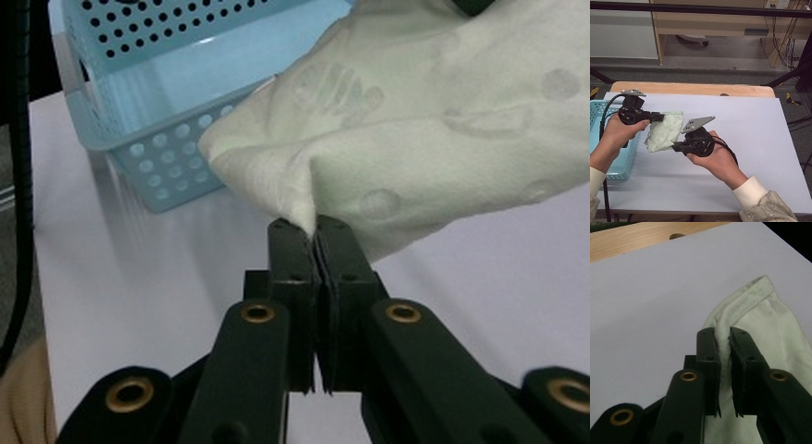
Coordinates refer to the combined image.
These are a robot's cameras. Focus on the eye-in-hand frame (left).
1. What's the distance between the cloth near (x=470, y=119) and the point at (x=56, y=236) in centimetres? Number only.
30
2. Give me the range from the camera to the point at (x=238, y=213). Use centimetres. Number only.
29
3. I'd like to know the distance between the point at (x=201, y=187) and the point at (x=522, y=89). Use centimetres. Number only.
23
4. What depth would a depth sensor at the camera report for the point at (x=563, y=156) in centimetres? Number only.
10
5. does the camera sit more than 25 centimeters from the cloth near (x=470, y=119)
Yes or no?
no
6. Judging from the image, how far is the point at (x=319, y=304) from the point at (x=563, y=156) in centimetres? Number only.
7
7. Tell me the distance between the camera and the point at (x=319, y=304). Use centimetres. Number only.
9
